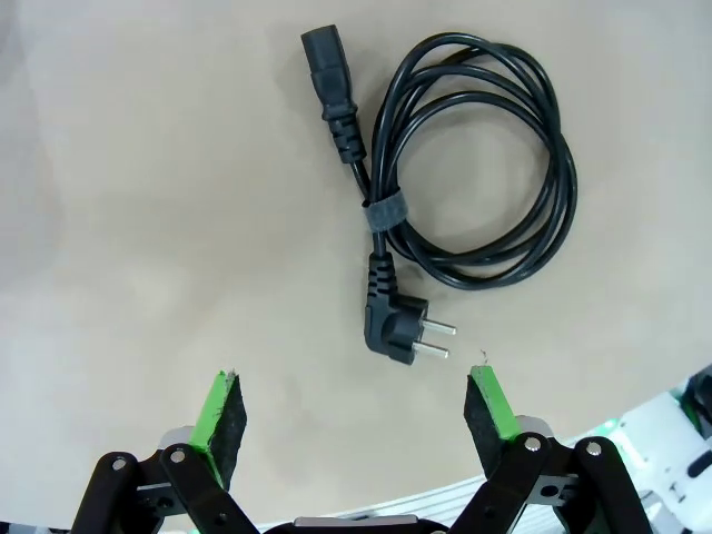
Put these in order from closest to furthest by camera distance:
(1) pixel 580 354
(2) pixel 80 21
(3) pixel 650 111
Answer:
(2) pixel 80 21 → (3) pixel 650 111 → (1) pixel 580 354

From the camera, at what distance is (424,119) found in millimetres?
176

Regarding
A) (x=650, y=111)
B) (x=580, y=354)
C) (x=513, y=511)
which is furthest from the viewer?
(x=580, y=354)

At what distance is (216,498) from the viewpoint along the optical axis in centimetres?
8.0

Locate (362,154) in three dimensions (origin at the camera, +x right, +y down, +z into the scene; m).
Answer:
(0.003, -0.055, 0.180)

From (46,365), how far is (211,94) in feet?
0.67

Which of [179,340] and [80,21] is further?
[179,340]

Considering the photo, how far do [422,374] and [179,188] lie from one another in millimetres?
179

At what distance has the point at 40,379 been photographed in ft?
0.69

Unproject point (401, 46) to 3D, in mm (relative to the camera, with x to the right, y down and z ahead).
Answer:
(23, -112, 175)

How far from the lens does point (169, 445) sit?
0.325 feet

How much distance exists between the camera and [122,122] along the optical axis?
0.17 m

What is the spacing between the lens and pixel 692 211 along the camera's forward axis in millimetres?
240

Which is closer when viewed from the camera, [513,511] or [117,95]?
[513,511]

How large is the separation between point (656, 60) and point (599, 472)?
0.27 meters

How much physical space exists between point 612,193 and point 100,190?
0.30 meters

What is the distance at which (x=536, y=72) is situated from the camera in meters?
0.18

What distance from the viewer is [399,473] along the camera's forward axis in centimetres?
28.4

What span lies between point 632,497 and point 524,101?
0.18 metres

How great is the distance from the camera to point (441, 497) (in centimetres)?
53.4

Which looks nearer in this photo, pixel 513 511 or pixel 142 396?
pixel 513 511

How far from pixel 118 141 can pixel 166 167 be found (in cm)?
3.0

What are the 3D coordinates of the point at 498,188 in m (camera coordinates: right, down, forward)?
(0.080, -0.047, 0.210)
